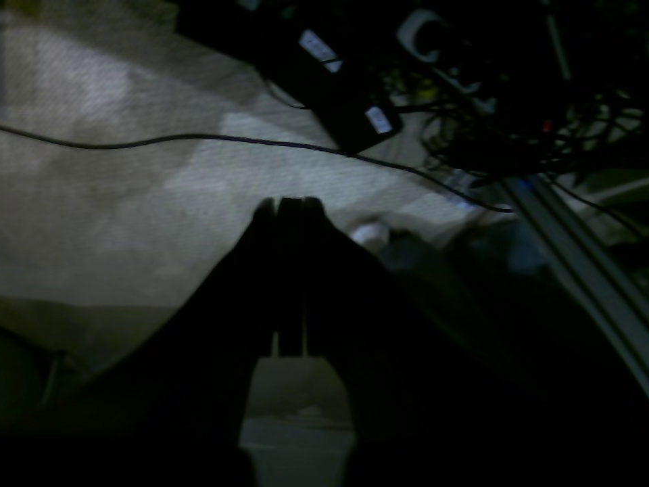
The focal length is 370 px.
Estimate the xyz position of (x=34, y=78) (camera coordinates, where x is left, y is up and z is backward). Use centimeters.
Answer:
(40.3, 22.9, -50.5)

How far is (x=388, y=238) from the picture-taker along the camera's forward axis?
0.870 metres

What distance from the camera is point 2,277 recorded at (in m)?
0.788

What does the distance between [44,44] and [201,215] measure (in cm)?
35.3

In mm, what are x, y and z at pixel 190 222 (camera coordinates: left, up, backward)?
(273, 42, -750)

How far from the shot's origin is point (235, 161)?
2.167 ft

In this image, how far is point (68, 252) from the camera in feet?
2.499

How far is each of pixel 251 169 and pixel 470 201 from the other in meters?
0.488

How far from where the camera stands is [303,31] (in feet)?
1.610

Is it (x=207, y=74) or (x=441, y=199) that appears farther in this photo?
(x=441, y=199)

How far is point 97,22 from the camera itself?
469 mm

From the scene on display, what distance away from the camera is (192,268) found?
858 millimetres

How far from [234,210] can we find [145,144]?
0.669 feet

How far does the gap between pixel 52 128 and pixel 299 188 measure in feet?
1.349

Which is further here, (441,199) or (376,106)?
(441,199)

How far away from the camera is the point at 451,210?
84.5cm

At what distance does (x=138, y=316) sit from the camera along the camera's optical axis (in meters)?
0.975

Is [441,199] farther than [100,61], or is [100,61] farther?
[441,199]

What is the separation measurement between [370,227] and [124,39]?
565mm

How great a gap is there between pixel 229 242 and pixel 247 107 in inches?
12.70

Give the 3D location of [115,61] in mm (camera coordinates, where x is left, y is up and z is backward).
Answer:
(289, 252, -506)
